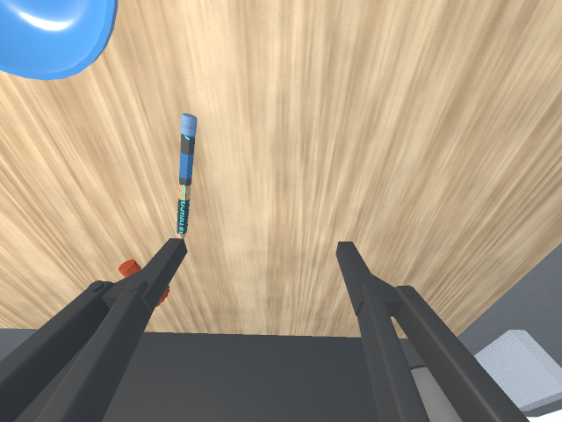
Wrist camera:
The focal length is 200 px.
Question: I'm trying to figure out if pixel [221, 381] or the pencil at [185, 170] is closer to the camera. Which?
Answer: the pencil at [185, 170]

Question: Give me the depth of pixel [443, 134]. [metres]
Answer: 0.148 m

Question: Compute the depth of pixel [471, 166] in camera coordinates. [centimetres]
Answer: 16.1 cm

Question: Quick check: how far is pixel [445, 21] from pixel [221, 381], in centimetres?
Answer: 66.4 cm

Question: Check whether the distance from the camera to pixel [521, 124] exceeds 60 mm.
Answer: yes

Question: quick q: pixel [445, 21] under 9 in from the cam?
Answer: yes

